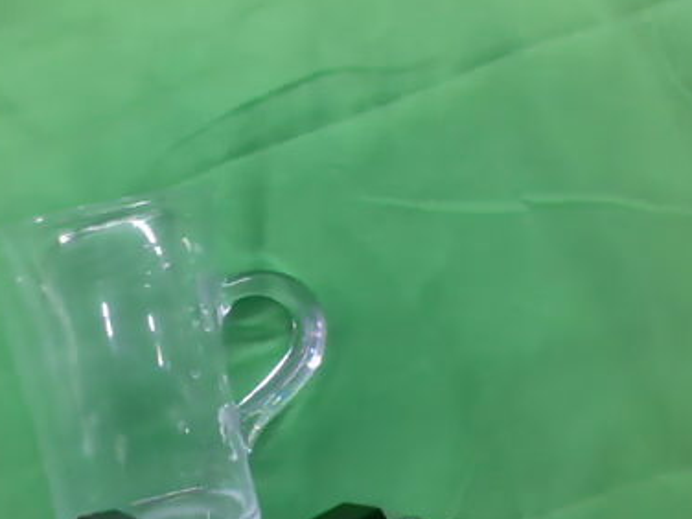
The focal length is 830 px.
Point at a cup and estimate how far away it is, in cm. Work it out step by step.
Location: (111, 291)
Endpoints: (33, 414), (323, 319)
Size in the image = √((323 - 33)² + (414 - 319)²) = 305 px
Actual size ≈ 12.7 cm
Distance = focal length × actual size / size in the image = 830 × 12.7 / 305 = 34.6 cm
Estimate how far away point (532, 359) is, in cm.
33.2
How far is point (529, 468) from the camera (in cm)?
33.2
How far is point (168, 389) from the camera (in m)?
0.342
